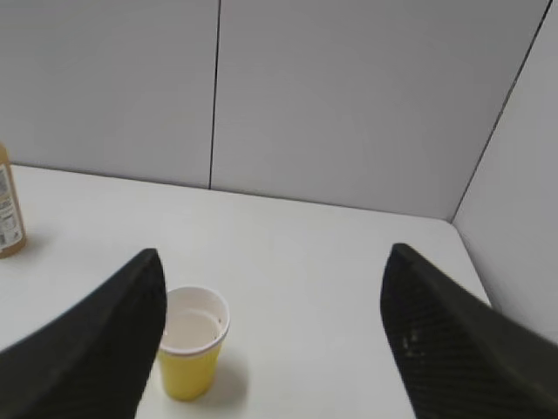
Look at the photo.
depth to pixel (420, 223) = 642 mm.
pixel (182, 278)-to-pixel (37, 100) depth gap = 98 mm.
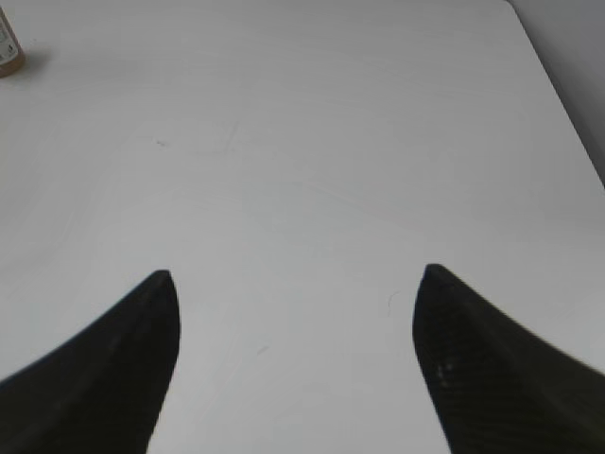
depth to pixel (495, 319) = 93 mm.
